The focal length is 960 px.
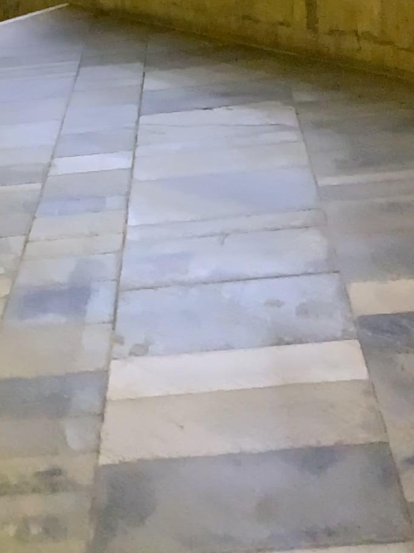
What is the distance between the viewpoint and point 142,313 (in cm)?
251

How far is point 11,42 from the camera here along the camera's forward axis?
4.68m

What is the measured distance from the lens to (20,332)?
2482 millimetres

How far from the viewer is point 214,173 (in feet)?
10.4

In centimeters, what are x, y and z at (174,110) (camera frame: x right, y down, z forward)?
(-13, -64, 369)

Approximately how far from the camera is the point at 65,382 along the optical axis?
2.29m

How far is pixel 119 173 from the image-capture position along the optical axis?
10.6 ft

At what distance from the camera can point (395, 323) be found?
2.38 metres

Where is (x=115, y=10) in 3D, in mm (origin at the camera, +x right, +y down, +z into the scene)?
(-468, -1357, 4809)

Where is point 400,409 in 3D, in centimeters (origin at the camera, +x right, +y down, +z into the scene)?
(41, 28, 212)

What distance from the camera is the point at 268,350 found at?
7.67 feet

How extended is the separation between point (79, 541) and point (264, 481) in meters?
0.38

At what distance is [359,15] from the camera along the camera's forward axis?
12.3 feet

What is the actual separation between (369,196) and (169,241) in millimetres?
631
